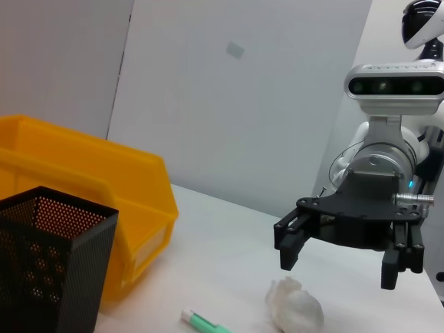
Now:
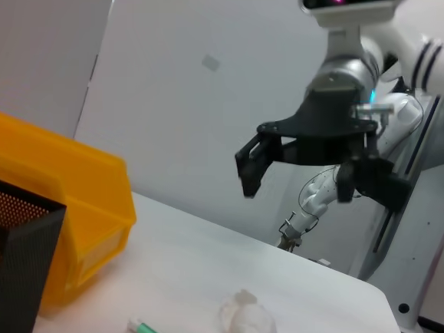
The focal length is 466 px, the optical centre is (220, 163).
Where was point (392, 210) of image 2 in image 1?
[425, 179]
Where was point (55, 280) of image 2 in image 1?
[111, 279]
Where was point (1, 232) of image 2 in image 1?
[63, 242]
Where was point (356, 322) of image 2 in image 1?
[398, 300]
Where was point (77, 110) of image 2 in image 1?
[110, 106]
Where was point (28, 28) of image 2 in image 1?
[59, 32]
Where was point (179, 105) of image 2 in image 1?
[208, 94]
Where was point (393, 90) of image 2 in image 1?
[420, 57]
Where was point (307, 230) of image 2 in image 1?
hidden
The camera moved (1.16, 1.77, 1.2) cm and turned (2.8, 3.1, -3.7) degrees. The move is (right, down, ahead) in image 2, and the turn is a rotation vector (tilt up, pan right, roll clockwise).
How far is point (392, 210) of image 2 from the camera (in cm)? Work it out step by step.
Same point in image 1: (425, 179)
Lens distortion: small
Without the rotation = (425, 179) rotated by (-2.8, -3.1, 3.7) degrees = (394, 213)
Parallax in y = 213 - 210 = 3 px, too small to triangulate
Depth ≈ 194.5 cm
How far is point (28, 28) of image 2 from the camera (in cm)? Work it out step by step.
Same point in image 1: (59, 32)
Lens distortion: small
Without the rotation = (59, 32) rotated by (-2.8, -3.1, 3.7) degrees = (41, 43)
Parallax in y = 43 - 28 = 15 px
Pixels from centre = 43 - 163 = -120 px
Depth = (focal length × move down - pixels from centre × move ahead) / parallax = (466 × 1.77 - (-120) × 1.2) / 15 = (824.82 - (-144)) / 15 = 968.82 / 15 = 64.6 cm
